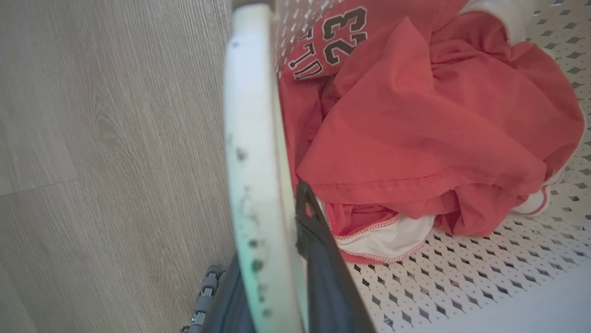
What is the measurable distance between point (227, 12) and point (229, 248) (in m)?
0.412

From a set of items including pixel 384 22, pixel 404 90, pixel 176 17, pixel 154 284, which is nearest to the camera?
pixel 404 90

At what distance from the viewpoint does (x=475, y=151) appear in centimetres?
13.2

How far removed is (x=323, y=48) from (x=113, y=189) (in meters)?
0.426

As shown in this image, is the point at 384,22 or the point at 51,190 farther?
the point at 51,190

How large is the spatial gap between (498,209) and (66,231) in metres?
0.608

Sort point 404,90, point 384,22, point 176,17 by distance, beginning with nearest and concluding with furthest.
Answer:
point 404,90, point 384,22, point 176,17

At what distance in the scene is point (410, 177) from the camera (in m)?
0.147

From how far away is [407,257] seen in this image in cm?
17.6

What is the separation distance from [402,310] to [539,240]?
0.442ft

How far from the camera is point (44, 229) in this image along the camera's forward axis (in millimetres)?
371

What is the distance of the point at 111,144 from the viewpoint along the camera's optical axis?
37.0 centimetres

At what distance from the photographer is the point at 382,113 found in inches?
4.97

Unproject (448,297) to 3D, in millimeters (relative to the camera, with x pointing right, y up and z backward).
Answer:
(102, -92, -143)

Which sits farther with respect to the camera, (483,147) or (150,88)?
(150,88)

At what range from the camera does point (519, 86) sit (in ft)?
0.498

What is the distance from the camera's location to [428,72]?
119 millimetres

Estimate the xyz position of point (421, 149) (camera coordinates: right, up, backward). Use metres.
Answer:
(0.079, 0.006, -0.140)

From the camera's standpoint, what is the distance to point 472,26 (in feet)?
0.506

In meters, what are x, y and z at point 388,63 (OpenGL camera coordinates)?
(0.047, 0.047, -0.111)

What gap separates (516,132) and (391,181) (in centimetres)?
10.2

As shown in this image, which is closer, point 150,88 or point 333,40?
point 333,40

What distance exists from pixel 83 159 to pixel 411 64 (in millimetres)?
488
